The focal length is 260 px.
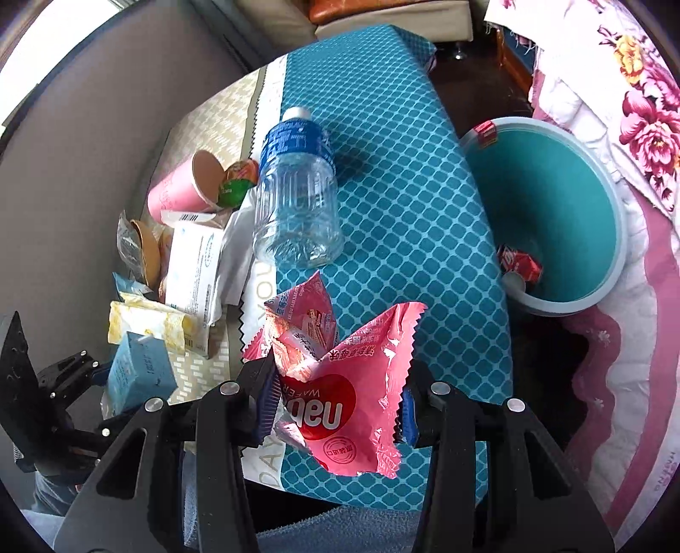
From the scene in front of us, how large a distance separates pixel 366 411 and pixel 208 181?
0.263 meters

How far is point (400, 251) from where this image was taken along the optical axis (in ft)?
0.624

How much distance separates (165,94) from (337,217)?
2.636 feet

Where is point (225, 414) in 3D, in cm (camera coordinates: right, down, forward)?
(-3.2, 4.0, 6.2)

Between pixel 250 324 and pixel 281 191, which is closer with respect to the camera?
pixel 281 191

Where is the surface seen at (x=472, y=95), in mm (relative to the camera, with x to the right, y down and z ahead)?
(552, -720, 760)

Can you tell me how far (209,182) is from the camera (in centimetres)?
24.6

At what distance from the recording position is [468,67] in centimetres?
78.3

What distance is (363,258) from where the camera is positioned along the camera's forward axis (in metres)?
0.201

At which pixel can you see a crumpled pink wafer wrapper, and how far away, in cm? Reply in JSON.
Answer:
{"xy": [366, 353], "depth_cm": 8.8}

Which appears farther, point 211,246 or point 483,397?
point 211,246

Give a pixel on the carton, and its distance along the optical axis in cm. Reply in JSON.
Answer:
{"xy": [136, 374], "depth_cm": 12.9}

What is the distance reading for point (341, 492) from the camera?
14.4 cm

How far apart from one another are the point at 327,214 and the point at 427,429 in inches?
5.75

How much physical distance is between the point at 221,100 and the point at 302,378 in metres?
0.528

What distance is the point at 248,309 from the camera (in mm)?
231

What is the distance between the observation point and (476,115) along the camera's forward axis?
74.3cm

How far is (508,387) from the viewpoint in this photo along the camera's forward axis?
0.136m

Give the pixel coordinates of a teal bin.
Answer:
(565, 192)

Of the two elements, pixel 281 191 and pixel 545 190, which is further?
pixel 545 190
